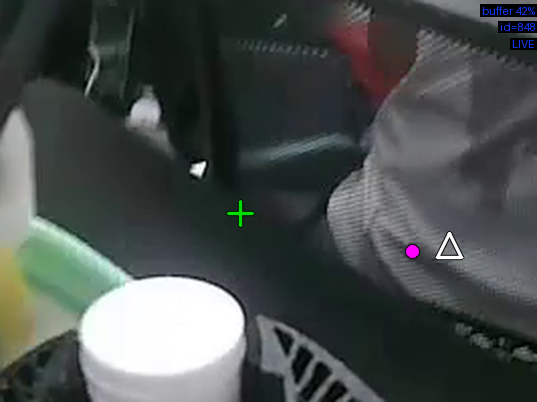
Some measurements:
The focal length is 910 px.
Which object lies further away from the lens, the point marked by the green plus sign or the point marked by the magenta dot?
the point marked by the magenta dot
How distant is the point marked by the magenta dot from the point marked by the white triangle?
3.7 cm
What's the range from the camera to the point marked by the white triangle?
70.8 cm
